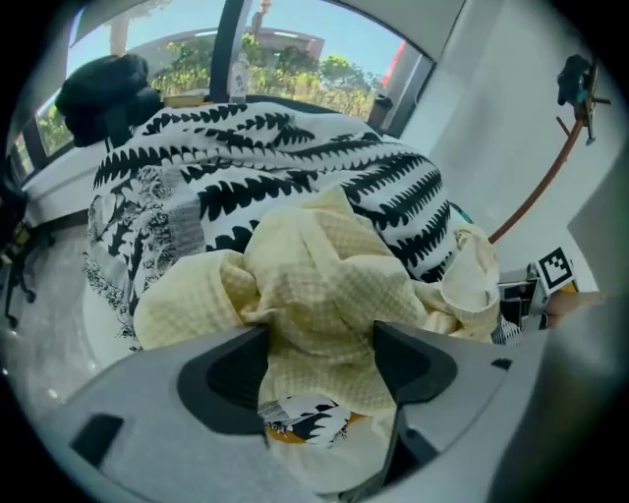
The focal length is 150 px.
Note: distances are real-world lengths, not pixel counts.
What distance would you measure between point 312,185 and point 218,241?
0.467 feet

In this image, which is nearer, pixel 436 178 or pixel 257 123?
pixel 257 123

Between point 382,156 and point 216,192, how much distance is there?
0.277m

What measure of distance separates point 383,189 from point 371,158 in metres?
0.081

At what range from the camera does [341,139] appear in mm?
293

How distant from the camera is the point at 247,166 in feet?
0.648

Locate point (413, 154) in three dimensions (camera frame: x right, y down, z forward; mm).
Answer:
(193, -201, 242)

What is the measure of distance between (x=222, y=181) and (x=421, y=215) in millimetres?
287

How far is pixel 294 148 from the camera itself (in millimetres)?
245

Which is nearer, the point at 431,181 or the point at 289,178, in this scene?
the point at 289,178

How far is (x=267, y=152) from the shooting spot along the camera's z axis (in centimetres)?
20.8

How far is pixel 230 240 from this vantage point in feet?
0.407

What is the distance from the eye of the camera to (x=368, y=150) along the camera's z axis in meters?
0.246

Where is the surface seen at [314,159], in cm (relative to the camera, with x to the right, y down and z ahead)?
(-0.6, -16.9, 24.4)

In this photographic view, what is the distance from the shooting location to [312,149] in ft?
0.802

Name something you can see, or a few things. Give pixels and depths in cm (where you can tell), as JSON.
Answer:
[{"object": "yellow garment", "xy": [324, 284]}, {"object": "black-and-white leaf-patterned cloth", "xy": [264, 167], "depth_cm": 21.0}]

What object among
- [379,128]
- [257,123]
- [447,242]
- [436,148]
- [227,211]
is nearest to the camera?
[227,211]

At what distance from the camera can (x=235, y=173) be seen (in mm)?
154
